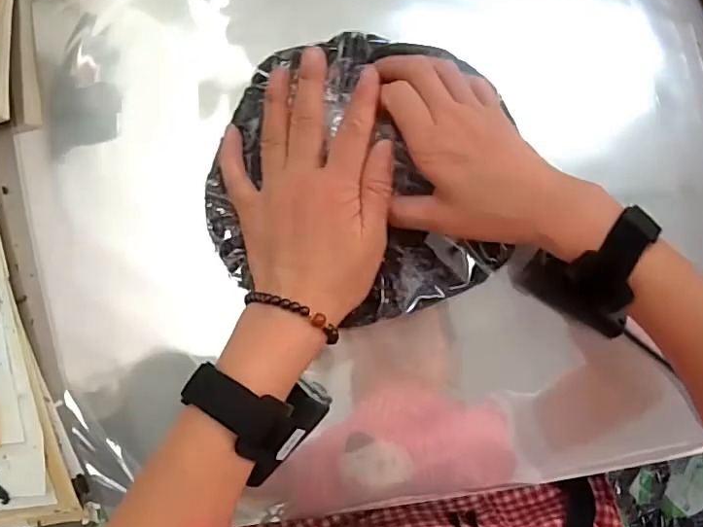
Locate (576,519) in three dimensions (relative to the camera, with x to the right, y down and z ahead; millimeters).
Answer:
(172, 182, 393)

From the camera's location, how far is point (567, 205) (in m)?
0.306

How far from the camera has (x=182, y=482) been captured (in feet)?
0.905

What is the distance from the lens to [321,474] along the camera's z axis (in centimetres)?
57.1

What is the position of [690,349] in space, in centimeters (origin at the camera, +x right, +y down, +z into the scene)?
(17.1, 3.4, 26.5)

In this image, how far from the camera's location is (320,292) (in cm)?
32.6

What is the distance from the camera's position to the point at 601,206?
1.012 ft

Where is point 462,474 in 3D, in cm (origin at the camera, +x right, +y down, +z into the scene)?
(9.3, 16.9, 46.0)

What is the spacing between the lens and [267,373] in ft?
1.023

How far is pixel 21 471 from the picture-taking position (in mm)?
386

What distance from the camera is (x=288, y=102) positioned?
348mm

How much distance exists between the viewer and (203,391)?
0.306m
